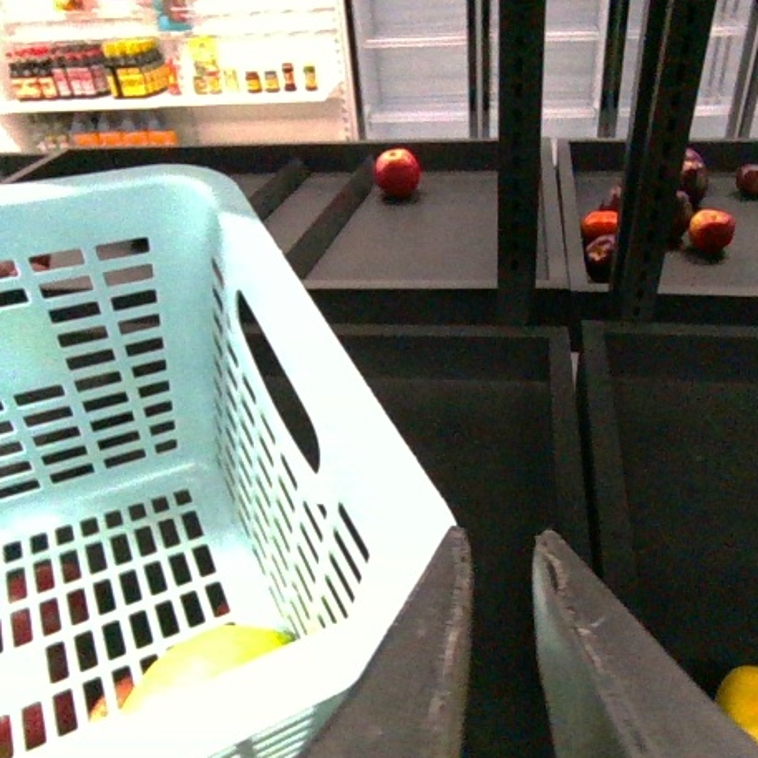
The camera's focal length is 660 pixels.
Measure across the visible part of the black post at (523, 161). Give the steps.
Physical span ≈ 4.7 cm
Opposite edges: (498, 161), (539, 161)
Span in the image = 539 - 498 = 41 px
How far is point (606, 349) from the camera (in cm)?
82.1
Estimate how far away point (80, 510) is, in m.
0.39
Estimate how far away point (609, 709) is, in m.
0.07
